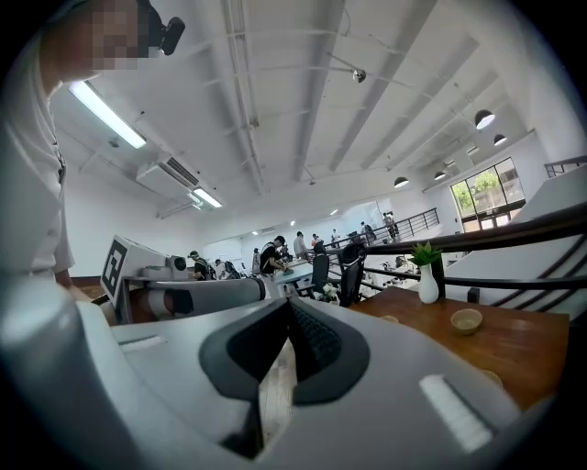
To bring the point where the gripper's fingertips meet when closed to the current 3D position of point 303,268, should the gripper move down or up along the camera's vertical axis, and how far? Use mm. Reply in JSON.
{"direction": "down", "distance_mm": 758}

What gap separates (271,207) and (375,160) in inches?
170.88

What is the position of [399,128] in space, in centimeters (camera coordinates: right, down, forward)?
(335.6, -310.1, 301.3)

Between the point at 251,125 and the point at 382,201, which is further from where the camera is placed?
the point at 382,201

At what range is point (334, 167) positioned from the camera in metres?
4.795

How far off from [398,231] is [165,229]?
330.74 inches

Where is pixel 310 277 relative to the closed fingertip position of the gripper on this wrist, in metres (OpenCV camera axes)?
(0.368, 0.759, 2.204)

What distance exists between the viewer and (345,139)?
359.4 cm

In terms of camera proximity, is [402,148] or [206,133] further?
[402,148]

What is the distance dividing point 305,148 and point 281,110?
1289mm

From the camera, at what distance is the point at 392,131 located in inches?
128.72

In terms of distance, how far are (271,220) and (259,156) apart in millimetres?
2281

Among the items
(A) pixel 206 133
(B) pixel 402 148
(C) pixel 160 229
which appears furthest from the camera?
(B) pixel 402 148

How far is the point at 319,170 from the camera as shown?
490.4 cm

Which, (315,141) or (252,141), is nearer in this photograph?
(252,141)

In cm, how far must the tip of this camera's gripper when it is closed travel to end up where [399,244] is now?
105.9

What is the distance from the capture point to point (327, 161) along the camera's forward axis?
4.493 metres

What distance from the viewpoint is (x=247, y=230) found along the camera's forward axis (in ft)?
15.874

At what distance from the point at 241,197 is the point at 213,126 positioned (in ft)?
10.008

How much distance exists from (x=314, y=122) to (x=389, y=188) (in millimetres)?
4615

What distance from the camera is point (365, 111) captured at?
99.11 inches

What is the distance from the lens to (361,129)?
3.189 m

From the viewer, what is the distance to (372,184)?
510.5 cm

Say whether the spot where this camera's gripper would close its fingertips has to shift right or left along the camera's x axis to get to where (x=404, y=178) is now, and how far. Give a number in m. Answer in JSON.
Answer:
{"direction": "right", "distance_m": 3.714}

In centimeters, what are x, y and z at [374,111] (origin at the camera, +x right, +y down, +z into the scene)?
(208.6, -291.4, 246.2)

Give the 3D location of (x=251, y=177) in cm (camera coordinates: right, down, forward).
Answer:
(-112.5, -158.0, 393.7)

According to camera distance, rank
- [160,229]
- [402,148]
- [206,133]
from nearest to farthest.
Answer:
[206,133] < [160,229] < [402,148]
